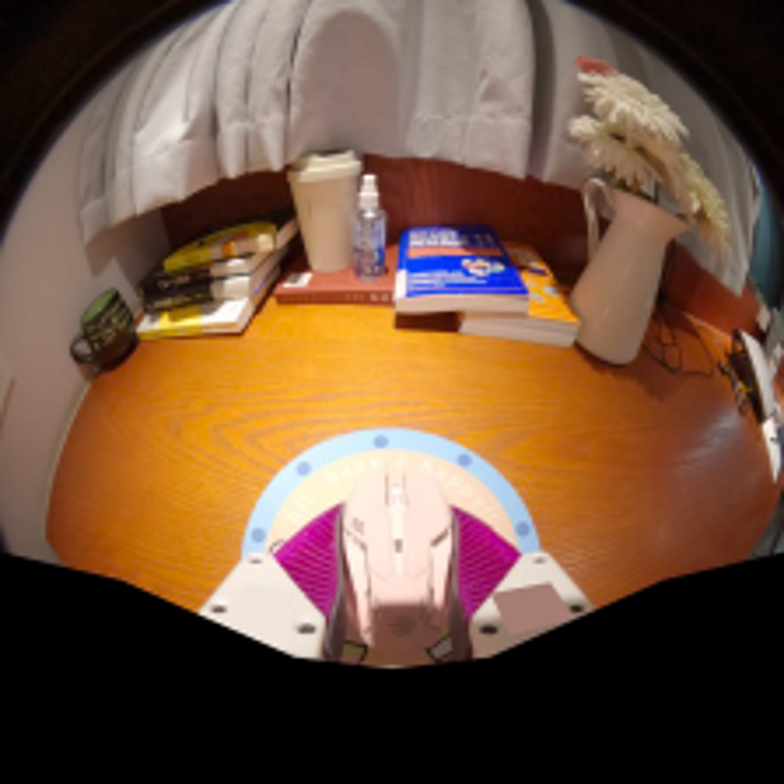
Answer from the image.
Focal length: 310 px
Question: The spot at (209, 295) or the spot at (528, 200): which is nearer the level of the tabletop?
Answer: spot at (209, 295)

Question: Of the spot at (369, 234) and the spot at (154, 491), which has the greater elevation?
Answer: spot at (369, 234)

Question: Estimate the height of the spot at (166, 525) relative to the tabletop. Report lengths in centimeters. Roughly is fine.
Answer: 0

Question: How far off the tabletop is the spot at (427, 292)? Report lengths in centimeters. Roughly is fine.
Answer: 5

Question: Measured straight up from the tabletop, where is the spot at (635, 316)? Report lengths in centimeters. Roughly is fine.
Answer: 7

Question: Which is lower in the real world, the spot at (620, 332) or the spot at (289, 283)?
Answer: spot at (289, 283)

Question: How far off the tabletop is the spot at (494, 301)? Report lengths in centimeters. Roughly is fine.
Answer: 5

